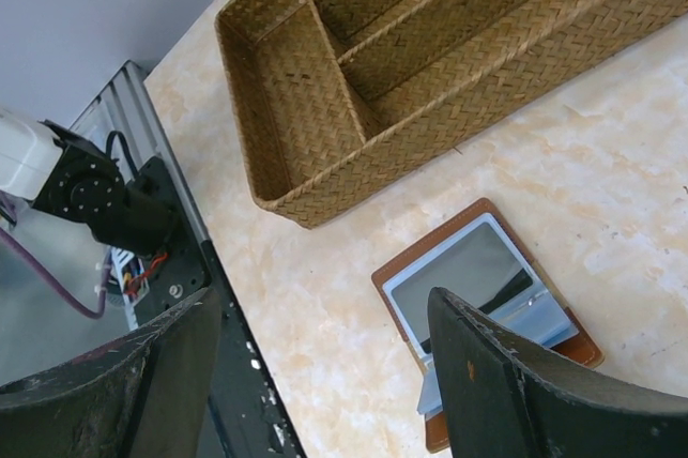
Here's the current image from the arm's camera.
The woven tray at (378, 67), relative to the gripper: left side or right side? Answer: right
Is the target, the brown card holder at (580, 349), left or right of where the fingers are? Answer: right
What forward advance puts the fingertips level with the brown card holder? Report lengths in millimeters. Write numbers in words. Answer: forty-one millimetres
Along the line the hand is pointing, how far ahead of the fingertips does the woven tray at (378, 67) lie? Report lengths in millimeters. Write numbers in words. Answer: two hundred seventy-four millimetres
